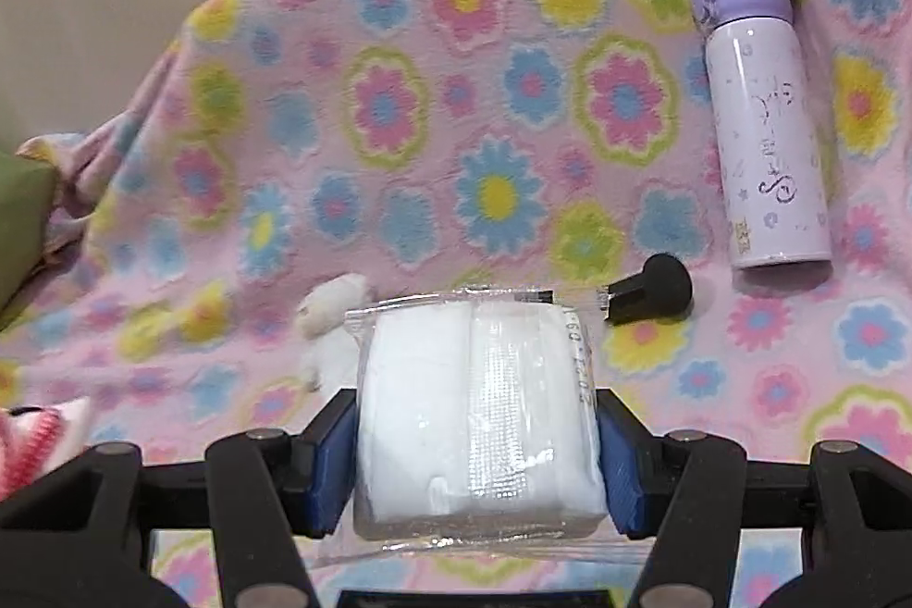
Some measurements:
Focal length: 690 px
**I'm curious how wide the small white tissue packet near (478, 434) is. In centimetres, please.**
4.4 cm

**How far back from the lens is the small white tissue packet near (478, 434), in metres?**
0.123 m

